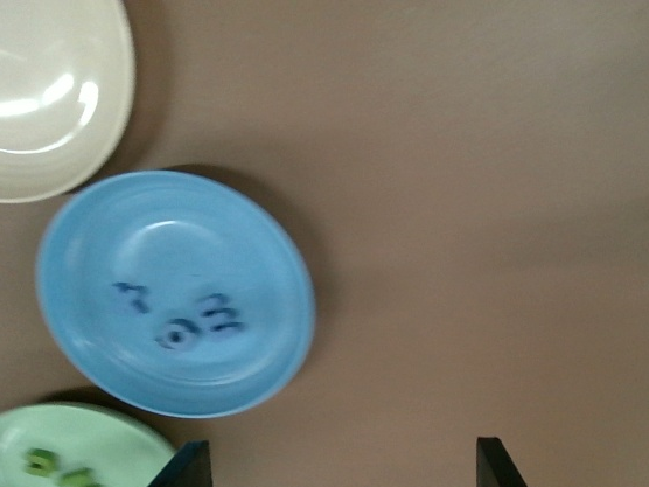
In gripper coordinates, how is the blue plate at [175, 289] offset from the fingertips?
left: 14.1 centimeters, up: 3.3 centimeters, forward: 19.2 centimeters
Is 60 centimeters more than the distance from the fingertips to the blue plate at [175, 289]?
yes
